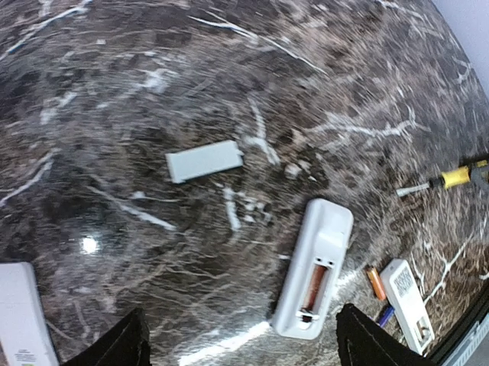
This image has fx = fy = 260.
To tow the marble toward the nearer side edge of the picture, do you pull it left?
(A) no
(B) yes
A
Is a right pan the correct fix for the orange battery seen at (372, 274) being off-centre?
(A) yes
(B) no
A
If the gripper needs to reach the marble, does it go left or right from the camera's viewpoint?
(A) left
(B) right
B
